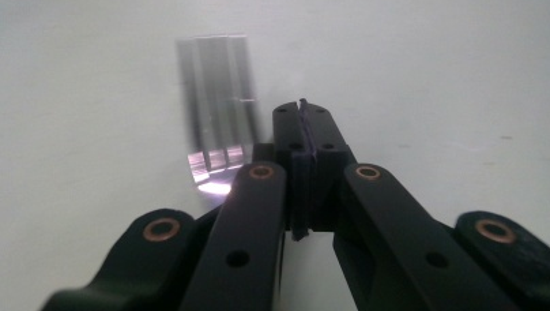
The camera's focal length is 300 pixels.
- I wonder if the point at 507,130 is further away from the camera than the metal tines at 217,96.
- Yes.
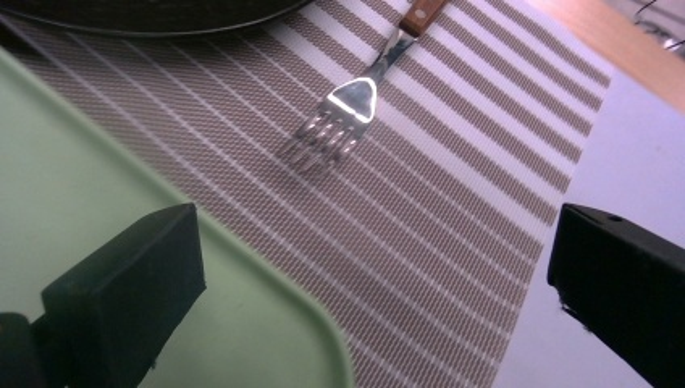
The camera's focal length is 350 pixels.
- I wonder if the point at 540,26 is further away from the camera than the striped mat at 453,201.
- Yes.
